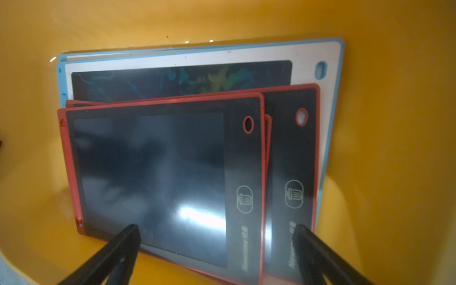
* **gripper-closest of the top red writing tablet at column 157, row 177 and the blue-and-white tablet at column 182, row 73:** the top red writing tablet
